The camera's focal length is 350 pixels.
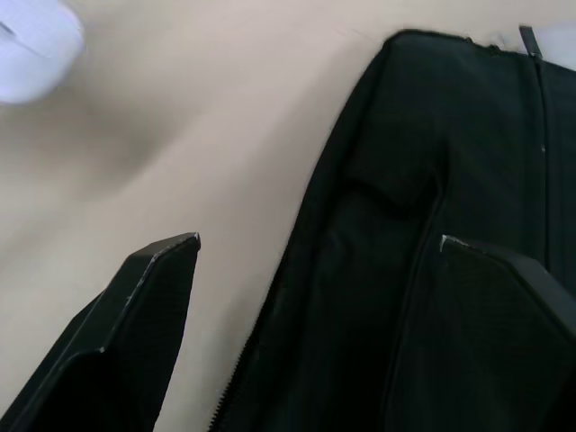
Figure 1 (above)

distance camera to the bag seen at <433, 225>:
0.15 m
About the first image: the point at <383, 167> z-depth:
0.17 m
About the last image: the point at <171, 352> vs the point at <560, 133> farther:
The point at <560, 133>
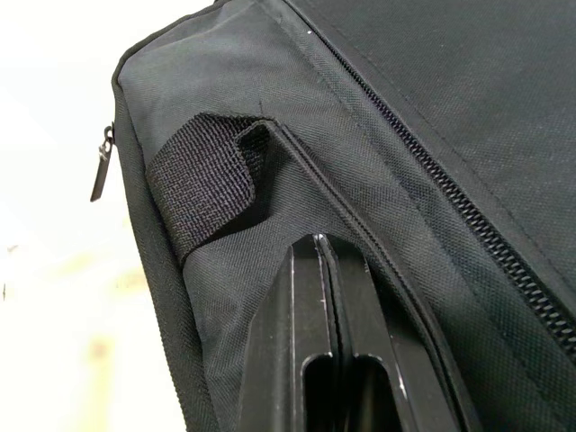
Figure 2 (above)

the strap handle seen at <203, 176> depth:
0.11 m
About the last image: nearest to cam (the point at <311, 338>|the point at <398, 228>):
The point at <311, 338>
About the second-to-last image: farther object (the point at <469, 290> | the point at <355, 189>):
The point at <355, 189>
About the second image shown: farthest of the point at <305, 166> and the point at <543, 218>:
The point at <305, 166>
